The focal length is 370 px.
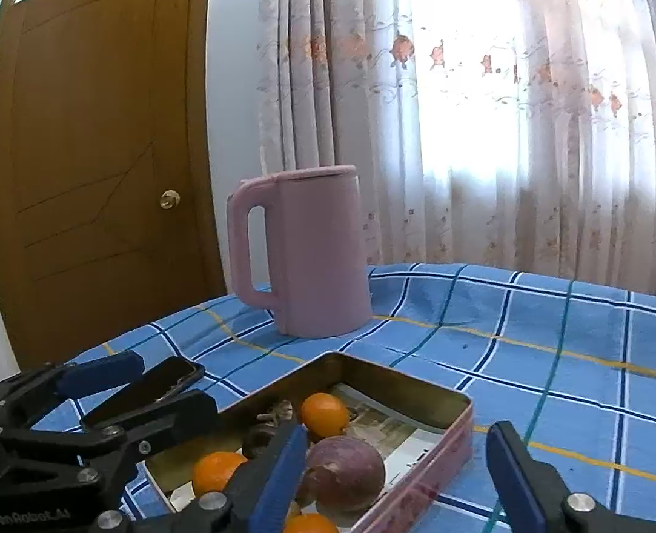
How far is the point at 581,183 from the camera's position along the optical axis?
1285 mm

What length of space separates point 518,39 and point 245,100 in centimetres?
103.9

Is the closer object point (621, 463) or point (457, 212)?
point (621, 463)

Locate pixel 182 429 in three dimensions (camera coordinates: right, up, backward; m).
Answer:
(-0.059, -0.059, -0.126)

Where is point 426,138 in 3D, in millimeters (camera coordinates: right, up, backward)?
(295, 419, -1116)

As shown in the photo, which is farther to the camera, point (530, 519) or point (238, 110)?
point (238, 110)

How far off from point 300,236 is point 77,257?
82.9 cm

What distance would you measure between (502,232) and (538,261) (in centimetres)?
20.5

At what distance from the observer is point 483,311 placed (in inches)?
16.81

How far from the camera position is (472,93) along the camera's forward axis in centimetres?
113.7

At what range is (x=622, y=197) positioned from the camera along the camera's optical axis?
1.394 m

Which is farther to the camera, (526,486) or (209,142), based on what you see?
(209,142)

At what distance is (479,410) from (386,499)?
156 millimetres

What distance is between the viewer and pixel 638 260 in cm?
148.1

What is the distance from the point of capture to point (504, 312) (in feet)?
1.348

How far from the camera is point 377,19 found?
1013mm

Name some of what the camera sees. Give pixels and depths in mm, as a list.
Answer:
- purple fruit (346, 474): 185 mm

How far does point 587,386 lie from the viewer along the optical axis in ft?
0.908
